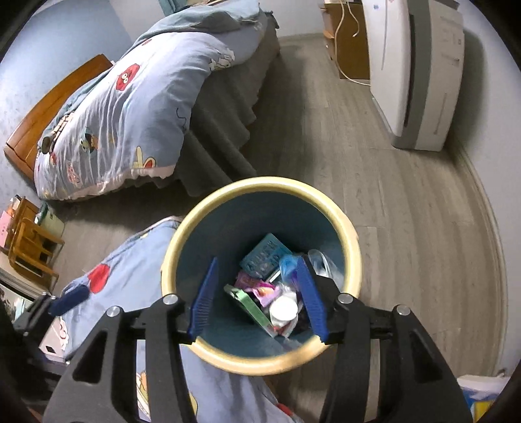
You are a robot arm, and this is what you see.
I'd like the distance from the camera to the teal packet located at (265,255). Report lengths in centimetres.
40.2 cm

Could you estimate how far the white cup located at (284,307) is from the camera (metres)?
0.330 m

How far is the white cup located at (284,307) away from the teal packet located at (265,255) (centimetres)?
11.5 cm

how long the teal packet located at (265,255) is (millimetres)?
99 mm

